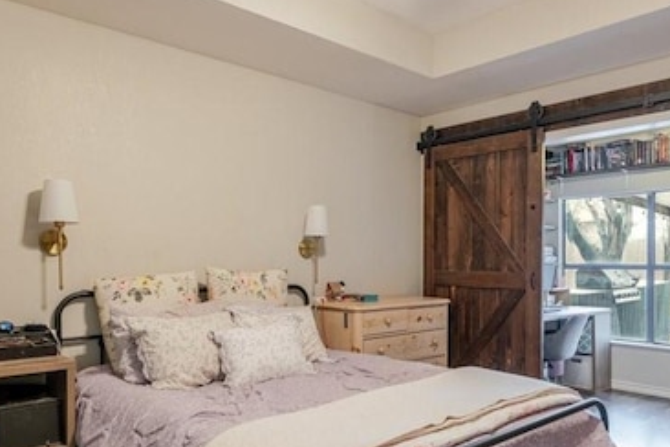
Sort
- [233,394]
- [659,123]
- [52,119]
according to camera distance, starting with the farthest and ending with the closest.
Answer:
[659,123] > [52,119] > [233,394]

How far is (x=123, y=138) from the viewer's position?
3314 millimetres

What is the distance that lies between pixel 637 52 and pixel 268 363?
9.74 ft

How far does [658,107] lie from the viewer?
3.59 m

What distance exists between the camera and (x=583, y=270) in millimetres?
6228

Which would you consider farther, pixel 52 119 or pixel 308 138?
pixel 308 138

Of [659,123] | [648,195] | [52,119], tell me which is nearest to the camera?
[52,119]

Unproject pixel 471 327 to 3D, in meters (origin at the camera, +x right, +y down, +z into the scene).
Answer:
(1.14, 0.87, 4.55)

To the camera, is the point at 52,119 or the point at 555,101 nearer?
the point at 52,119

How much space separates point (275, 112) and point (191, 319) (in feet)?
5.88

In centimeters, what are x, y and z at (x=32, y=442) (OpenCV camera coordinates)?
(-138, 101, 255)

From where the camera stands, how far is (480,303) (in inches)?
177

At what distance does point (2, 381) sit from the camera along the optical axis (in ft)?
9.24

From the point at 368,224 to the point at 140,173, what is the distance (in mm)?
1901

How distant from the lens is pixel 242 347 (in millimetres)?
2671

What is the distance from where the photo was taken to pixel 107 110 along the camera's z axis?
3270mm

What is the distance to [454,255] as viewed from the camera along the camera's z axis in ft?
15.6

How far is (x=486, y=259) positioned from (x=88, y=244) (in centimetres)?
292

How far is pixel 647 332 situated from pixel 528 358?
7.74 ft

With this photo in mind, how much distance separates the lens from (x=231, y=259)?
3.72m

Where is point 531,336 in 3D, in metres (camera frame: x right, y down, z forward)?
(1.50, 0.86, 4.13)

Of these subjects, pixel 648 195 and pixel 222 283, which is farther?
pixel 648 195

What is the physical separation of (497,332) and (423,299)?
2.17 feet
